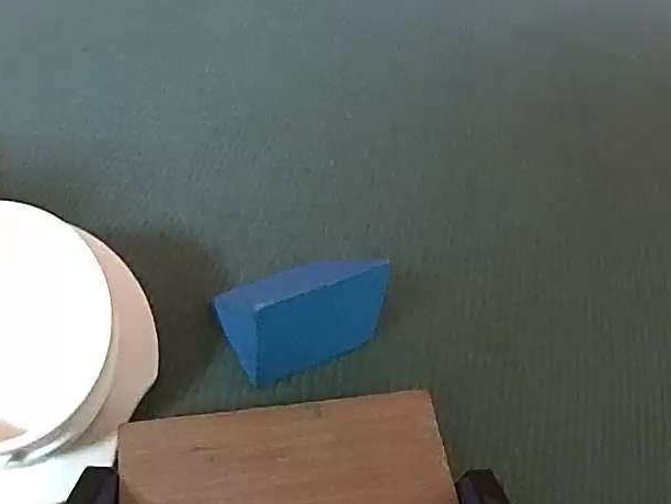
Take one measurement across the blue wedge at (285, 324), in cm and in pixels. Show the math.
True size: about 3.6 cm
Endpoints: (226, 345), (386, 290)
Size in pixels = sqrt((386 - 226)^2 + (345 - 290)^2) = 169 px
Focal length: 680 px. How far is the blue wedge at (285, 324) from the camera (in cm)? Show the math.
Depth = focal length * true size / size in pixels = 680 * 3.6 / 169 = 14.5 cm
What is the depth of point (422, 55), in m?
0.235
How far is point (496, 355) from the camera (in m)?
0.151
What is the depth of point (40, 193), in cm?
18.6
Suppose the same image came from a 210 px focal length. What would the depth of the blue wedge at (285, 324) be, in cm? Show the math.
Depth = focal length * true size / size in pixels = 210 * 3.6 / 169 = 4.5 cm
